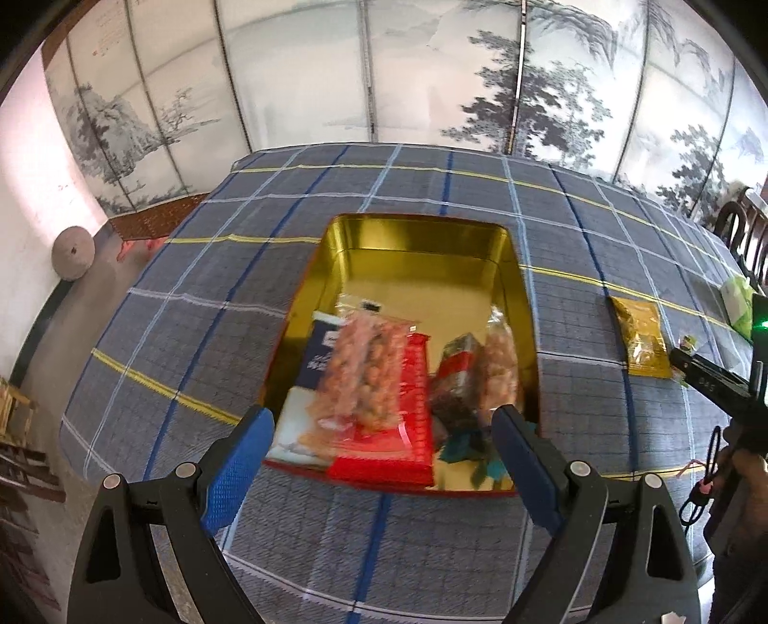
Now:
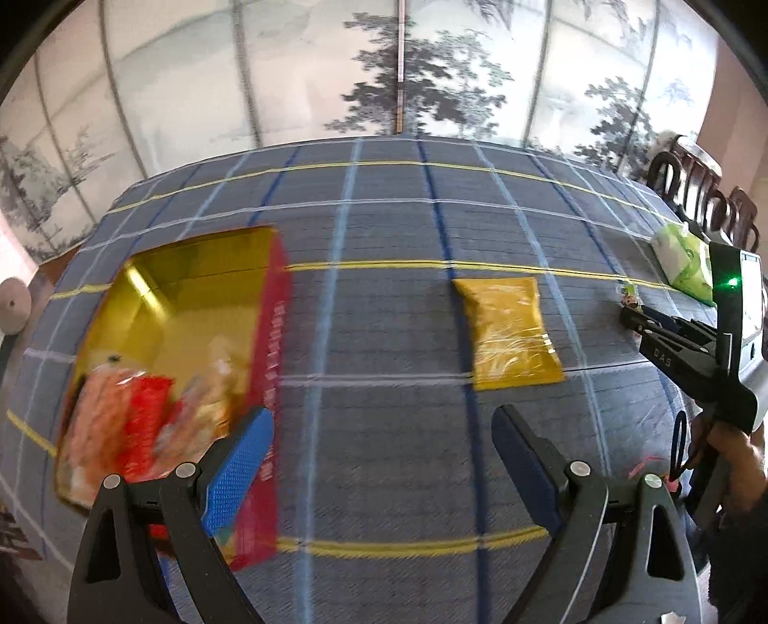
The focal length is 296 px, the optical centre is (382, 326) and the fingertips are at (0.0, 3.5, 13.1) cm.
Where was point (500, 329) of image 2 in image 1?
[642, 335]
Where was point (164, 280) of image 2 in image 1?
[360, 244]
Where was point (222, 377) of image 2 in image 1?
[506, 337]
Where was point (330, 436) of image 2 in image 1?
[550, 394]
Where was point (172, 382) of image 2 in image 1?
[427, 339]
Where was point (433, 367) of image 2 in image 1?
[604, 355]
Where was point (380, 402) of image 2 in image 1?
[578, 374]
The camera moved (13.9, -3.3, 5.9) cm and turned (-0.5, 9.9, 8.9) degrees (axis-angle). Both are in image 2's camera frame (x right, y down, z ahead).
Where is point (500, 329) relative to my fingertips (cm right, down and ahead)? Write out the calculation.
In image 1: (642, 335)
Lens distortion: too large to triangulate
Depth by eye: about 19.9 cm
Right of the camera: about 8.4 cm
Down from the camera: about 0.2 cm
Offset = (right, down, depth) - fingertips = (8.4, 0.2, 19.9) - (0.0, 3.5, 13.1) = (8.4, -3.3, 6.8) cm
Would closing now pinch that exact spot? no
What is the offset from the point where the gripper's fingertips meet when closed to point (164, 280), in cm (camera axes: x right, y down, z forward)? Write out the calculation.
In image 1: (360, 244)
Lens distortion: too large to triangulate
Depth by eye: about 24.1 cm
Right of the camera: about -22.4 cm
Down from the camera: about -4.8 cm
Offset = (right, down, depth) - fingertips = (-22.4, -4.8, 24.1) - (0.0, 3.5, 13.1) = (-22.4, -8.3, 11.0) cm
Would closing now pinch that exact spot? no
